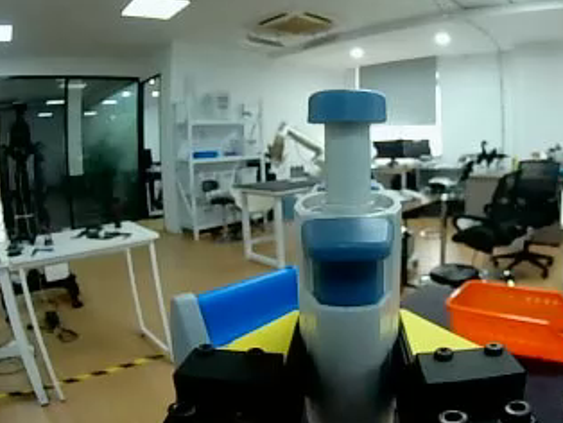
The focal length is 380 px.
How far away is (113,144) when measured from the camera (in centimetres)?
566.3

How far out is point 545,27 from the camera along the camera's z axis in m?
3.310

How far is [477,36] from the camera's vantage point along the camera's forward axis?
159.31 inches

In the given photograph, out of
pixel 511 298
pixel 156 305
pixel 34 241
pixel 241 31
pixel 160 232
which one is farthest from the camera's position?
pixel 160 232

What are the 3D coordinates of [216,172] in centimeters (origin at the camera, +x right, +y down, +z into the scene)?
(-88.8, -50.4, 508.2)

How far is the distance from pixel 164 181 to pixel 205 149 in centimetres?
76.9

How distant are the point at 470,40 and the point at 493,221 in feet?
10.721

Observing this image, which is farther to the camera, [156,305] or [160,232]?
[160,232]

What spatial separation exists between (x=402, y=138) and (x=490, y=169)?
204.1 centimetres

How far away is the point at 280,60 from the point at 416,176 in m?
2.811

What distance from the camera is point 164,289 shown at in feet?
10.266

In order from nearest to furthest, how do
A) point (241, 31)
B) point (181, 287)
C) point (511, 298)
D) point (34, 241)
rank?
point (511, 298), point (34, 241), point (181, 287), point (241, 31)

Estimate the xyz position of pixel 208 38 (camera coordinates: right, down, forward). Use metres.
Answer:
(-1.059, -2.307, 4.755)

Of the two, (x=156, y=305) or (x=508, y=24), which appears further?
(x=508, y=24)

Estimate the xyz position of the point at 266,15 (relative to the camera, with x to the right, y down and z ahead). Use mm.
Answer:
(-236, -2200, 3910)

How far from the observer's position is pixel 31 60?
4.531 metres

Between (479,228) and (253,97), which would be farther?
(253,97)

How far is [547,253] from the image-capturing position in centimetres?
306.0

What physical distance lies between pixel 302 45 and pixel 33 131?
4.257 meters

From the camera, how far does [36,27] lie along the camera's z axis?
3481 millimetres

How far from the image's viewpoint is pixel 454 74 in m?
5.116

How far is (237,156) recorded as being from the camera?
5.176 metres

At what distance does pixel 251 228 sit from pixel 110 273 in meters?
2.037
